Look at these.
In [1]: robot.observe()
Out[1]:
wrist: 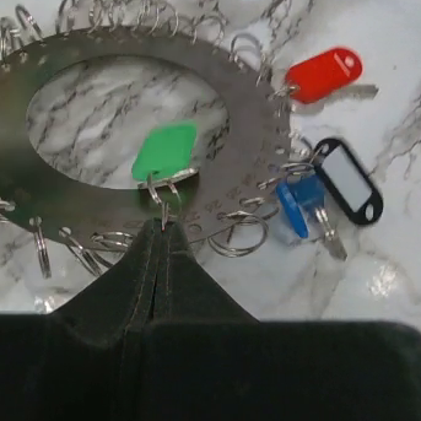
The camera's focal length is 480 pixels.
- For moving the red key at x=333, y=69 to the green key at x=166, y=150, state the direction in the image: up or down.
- down
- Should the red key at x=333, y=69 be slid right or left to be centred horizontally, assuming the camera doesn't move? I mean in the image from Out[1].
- left
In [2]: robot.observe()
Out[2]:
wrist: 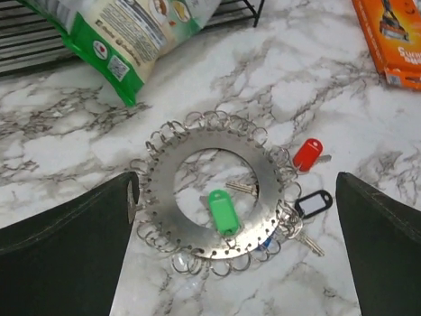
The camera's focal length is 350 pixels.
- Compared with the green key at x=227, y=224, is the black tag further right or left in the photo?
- right
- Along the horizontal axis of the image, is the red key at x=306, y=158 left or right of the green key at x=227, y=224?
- right
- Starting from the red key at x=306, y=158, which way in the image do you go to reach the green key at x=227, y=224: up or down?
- down
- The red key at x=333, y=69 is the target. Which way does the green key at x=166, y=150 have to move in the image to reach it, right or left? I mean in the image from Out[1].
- right
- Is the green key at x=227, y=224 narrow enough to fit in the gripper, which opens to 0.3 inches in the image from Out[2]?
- no
